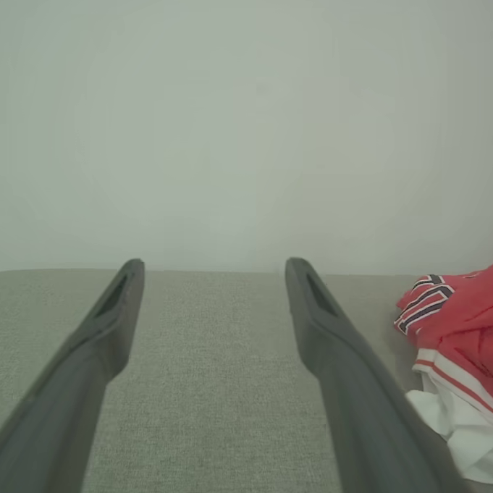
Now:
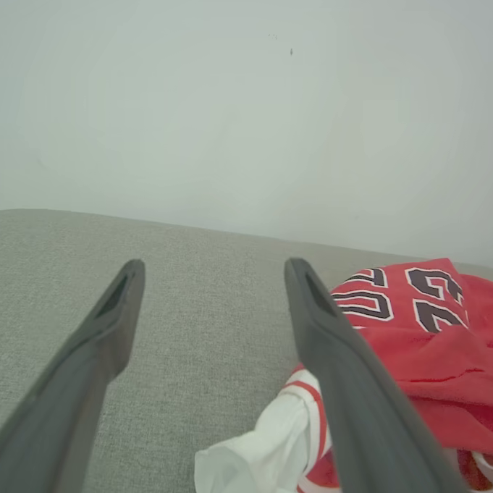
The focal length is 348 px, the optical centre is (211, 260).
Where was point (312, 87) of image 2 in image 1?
[281, 121]
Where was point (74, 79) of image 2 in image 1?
[47, 137]
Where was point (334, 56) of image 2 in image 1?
[299, 89]
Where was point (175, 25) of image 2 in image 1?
[141, 77]
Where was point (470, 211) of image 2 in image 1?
[452, 221]
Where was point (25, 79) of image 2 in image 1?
out of view
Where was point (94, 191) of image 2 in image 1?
[77, 243]
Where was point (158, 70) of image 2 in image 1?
[129, 120]
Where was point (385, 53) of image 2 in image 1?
[347, 81]
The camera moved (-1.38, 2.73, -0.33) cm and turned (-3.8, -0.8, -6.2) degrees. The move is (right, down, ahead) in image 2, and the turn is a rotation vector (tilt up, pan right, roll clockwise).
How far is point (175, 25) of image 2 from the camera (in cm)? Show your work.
Match in image 1: (141, 77)
Lens distortion: too large to triangulate
Depth by eye ≈ 52.4 cm
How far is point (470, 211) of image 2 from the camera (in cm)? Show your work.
Match in image 1: (452, 221)
Lens distortion: too large to triangulate
Depth by eye ≈ 64.2 cm
